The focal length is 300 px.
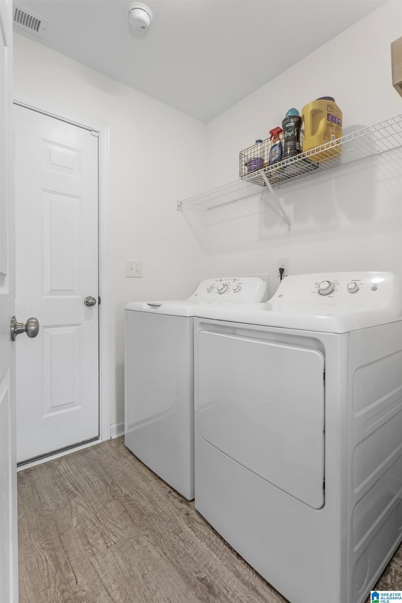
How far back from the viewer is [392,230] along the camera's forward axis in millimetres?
1441

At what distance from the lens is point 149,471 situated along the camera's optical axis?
1662 mm

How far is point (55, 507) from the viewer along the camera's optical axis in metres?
1.39

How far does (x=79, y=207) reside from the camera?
1.89 m

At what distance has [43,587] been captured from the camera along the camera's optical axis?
1.02m

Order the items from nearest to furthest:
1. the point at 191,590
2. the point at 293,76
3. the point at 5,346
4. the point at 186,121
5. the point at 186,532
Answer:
the point at 5,346
the point at 191,590
the point at 186,532
the point at 293,76
the point at 186,121

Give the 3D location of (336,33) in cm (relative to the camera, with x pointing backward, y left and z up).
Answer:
(-161, -73, 144)

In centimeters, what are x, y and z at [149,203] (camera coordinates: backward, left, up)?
(-219, 37, 72)

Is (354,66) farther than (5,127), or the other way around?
(354,66)

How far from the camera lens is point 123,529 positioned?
127 centimetres

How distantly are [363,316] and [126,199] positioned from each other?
5.59 feet

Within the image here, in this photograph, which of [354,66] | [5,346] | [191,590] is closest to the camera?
[5,346]

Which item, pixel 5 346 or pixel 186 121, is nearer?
pixel 5 346

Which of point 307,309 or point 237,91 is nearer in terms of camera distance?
point 307,309

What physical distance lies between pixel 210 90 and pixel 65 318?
1830 millimetres

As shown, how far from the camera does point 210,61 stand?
1817mm

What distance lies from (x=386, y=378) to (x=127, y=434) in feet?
4.92

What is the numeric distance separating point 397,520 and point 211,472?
73cm

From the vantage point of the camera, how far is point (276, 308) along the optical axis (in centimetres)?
117

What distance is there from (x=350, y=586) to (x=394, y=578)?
1.05 ft

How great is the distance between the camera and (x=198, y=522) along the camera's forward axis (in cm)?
130

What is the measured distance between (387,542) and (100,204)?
2.19m

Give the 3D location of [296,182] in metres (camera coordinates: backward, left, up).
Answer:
(-1.85, -0.59, 0.73)
